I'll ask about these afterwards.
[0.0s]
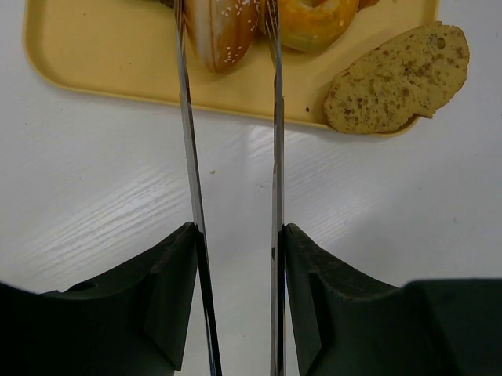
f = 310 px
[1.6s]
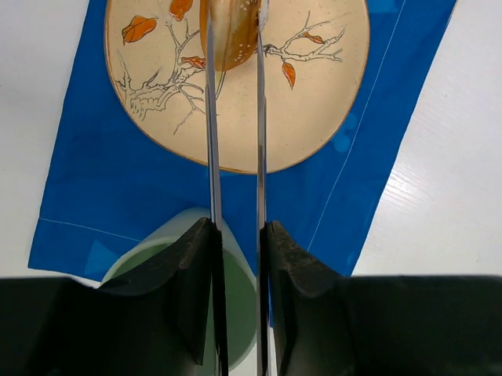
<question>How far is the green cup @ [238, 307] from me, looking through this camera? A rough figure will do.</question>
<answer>roughly 7 inches</answer>
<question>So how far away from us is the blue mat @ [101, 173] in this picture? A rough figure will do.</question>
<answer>roughly 10 inches</answer>
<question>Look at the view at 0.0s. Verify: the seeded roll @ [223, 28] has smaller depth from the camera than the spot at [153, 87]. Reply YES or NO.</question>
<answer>YES</answer>
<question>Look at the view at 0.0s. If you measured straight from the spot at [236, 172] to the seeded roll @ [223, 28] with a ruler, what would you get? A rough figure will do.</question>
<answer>roughly 4 inches</answer>
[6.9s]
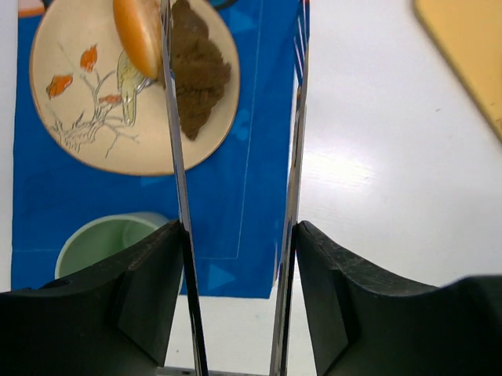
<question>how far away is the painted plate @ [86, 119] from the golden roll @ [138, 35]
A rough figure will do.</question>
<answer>roughly 4 inches</answer>
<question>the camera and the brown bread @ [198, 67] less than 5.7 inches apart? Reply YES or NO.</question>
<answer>NO</answer>
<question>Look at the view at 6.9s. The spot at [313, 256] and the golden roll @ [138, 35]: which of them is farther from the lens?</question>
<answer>the golden roll @ [138, 35]</answer>
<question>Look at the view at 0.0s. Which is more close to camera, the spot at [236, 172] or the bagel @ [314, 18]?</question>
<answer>the bagel @ [314, 18]</answer>
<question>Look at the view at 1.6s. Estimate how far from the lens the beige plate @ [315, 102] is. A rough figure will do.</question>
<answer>roughly 10 inches</answer>
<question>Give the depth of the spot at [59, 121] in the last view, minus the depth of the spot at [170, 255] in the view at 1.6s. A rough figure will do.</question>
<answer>8 inches</answer>
